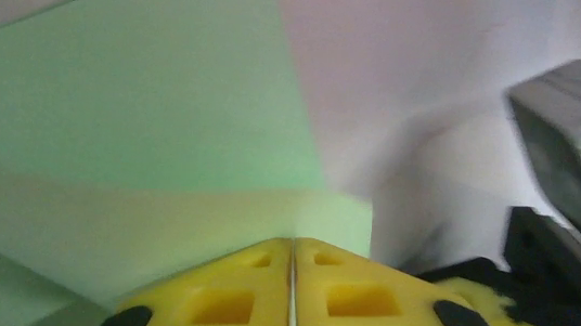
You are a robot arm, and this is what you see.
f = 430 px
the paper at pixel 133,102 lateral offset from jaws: left by 3.0 cm
